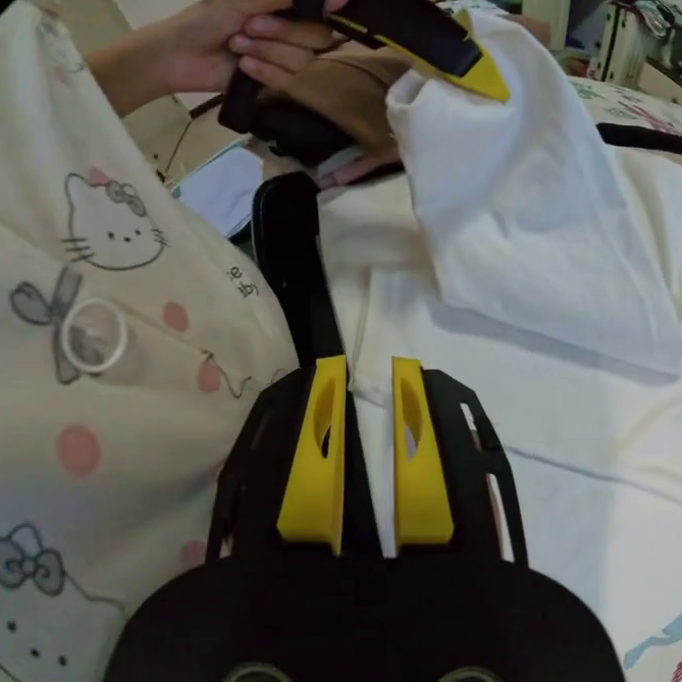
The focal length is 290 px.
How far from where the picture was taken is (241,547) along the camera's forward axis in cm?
5.4

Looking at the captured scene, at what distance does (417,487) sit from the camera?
6.5cm

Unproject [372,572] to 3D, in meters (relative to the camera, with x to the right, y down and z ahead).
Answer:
(0.005, 0.044, 0.043)

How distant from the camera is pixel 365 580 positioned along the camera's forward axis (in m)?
0.042

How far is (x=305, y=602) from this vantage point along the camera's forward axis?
39 mm

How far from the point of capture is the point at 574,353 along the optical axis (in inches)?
7.08

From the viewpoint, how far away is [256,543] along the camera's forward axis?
0.056 metres

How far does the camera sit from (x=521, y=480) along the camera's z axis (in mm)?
164

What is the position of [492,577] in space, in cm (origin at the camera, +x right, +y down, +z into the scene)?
(2.8, 4.5, 3.8)

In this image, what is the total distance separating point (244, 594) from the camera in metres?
0.040

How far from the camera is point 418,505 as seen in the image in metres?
0.061
